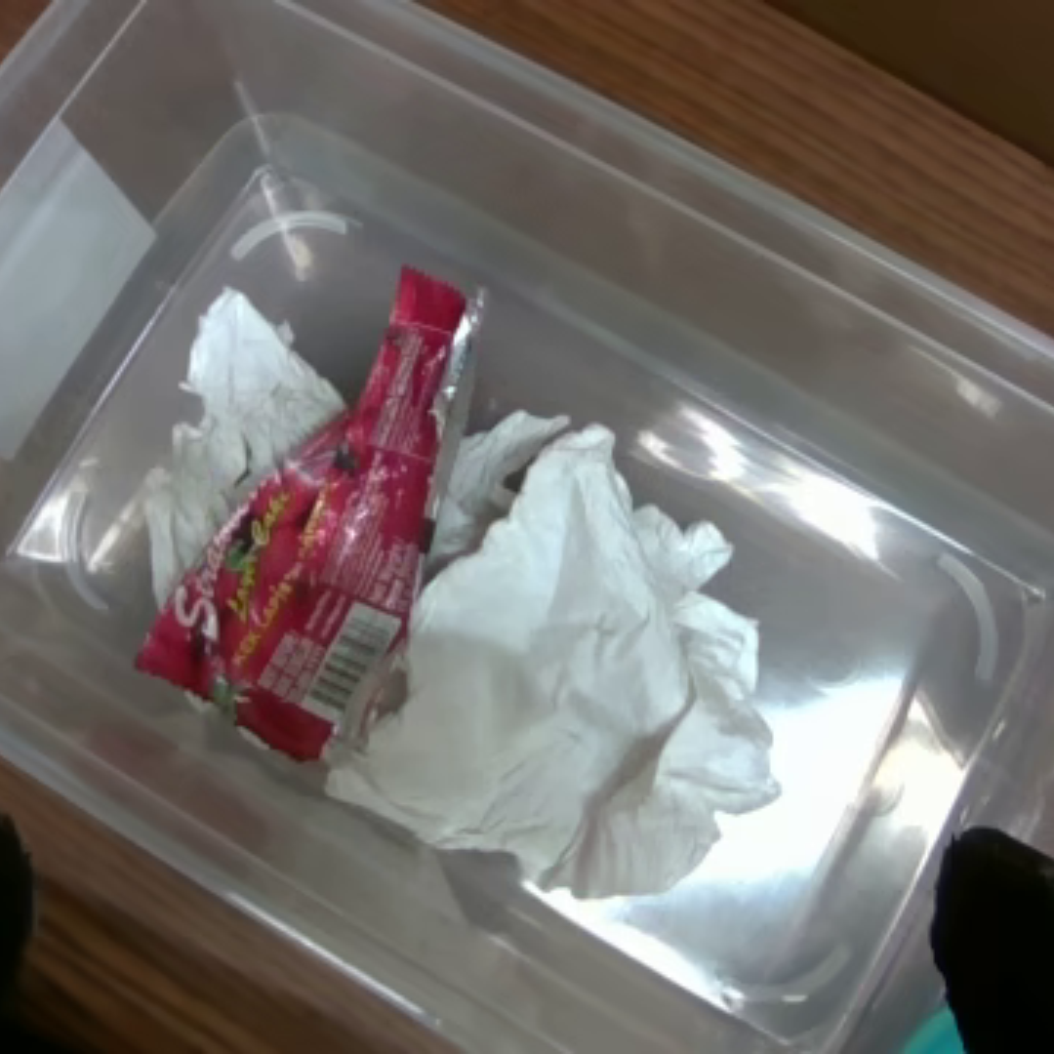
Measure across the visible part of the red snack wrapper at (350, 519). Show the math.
Actual size: about 12.6 cm
Opposite edges: (234, 714), (472, 317)
Size in the image = sqrt((472 - 234)^2 + (714 - 317)^2) = 463 px
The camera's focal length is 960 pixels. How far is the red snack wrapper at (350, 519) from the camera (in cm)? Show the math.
Depth = focal length * actual size / size in the image = 960 * 12.6 / 463 = 26.1 cm
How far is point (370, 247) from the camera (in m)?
0.310
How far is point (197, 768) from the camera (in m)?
0.293
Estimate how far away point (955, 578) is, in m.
0.294
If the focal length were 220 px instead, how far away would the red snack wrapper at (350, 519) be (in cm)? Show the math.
Depth = focal length * actual size / size in the image = 220 * 12.6 / 463 = 6.0 cm
